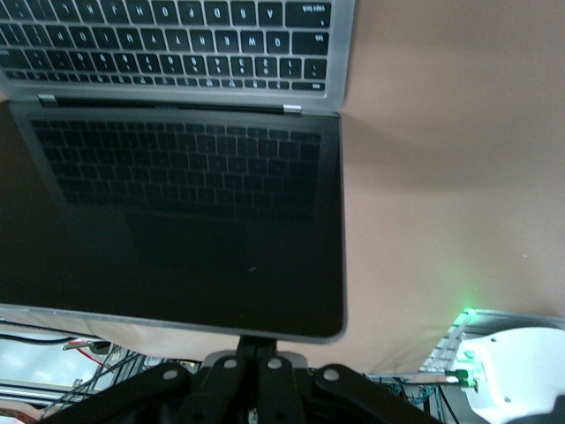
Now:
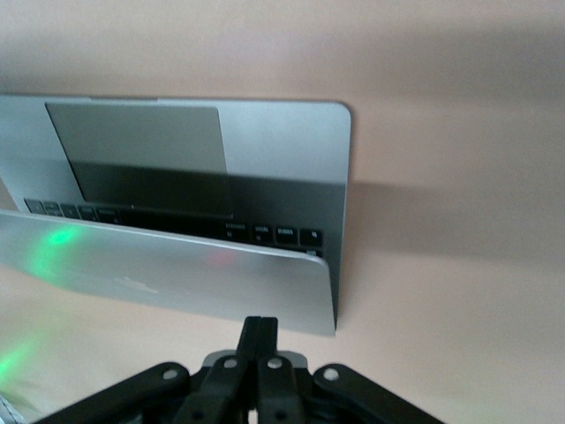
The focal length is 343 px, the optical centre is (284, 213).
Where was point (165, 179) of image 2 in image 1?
out of view
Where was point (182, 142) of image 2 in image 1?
out of view
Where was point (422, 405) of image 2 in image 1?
[423, 199]
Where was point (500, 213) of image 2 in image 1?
out of view
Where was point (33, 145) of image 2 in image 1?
out of view
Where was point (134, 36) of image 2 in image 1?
out of view
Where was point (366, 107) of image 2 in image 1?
out of view
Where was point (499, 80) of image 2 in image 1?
out of view
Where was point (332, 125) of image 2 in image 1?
out of view
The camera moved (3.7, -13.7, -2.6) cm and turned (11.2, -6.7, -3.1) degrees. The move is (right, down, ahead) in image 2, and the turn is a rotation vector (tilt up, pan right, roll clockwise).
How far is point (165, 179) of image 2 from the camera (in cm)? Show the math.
Match in image 1: out of view, so can't triangulate
Depth ~ 25.7 cm
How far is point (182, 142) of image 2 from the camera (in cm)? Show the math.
Match in image 1: out of view, so can't triangulate
Depth ~ 23.6 cm
